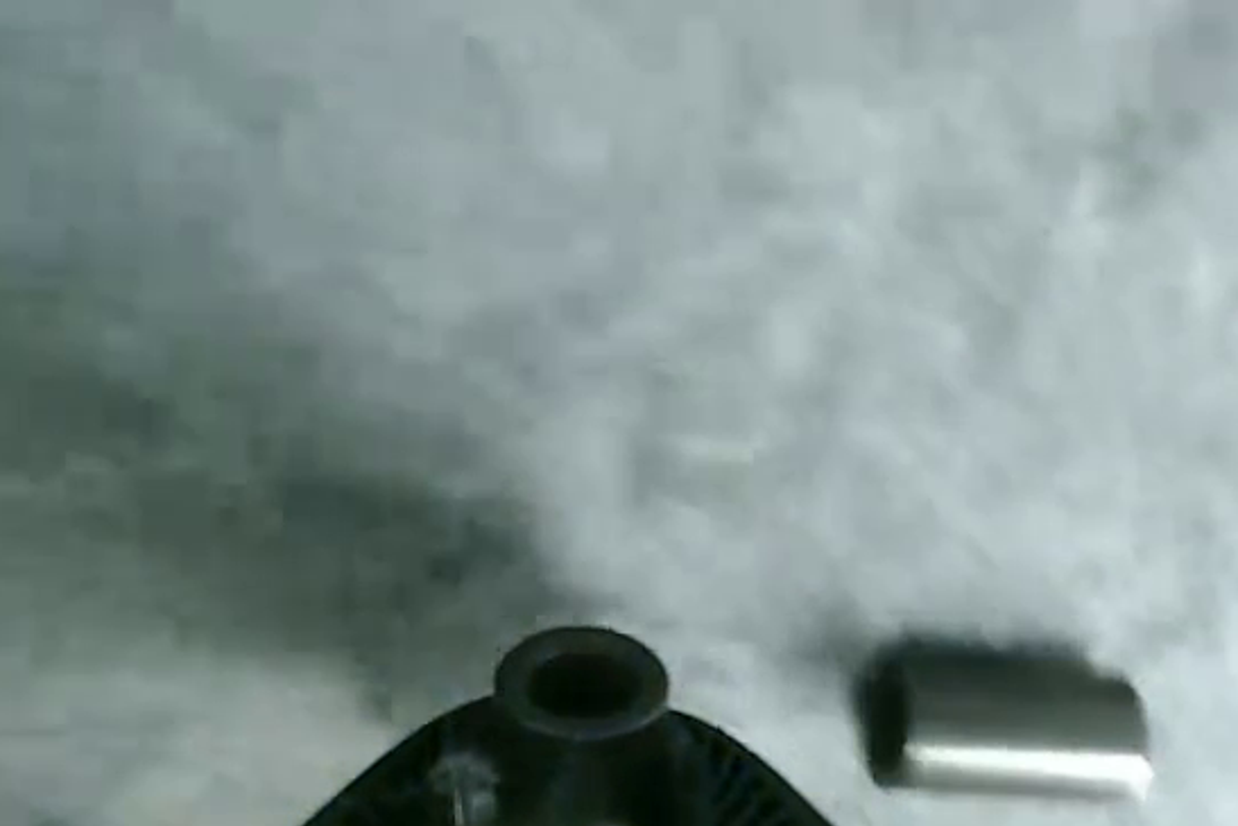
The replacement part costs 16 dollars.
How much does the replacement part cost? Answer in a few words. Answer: 16 dollars
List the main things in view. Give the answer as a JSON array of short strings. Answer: ["silvery cylinder", "black part with a round opening", "pale grey surface"]
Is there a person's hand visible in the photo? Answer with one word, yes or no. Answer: No
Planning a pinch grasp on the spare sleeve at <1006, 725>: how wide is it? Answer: About 1.9cm
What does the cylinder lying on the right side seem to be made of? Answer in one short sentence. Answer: It seems to be made of shiny metal.
